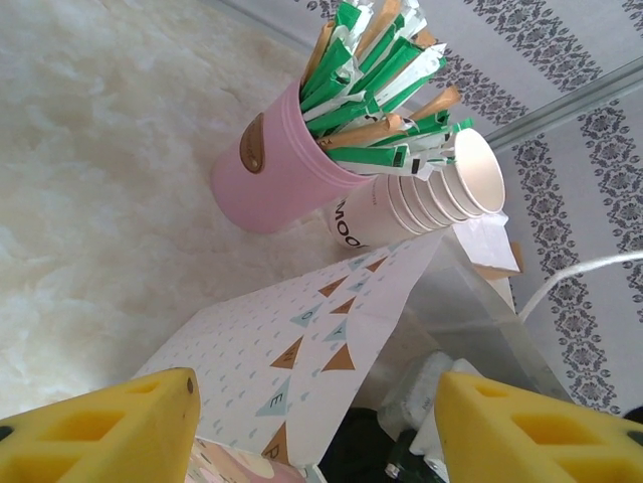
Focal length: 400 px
1. Relative to the paper cup at x=365, y=220, is a rightward gripper move in the camera view a move away from or toward it? Format: JSON
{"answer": "toward"}
2. After a vertical cut through the gripper's center, which piece, left or right, should I keep to get rid of the paper cup at x=365, y=220? Format: JSON
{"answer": "left"}
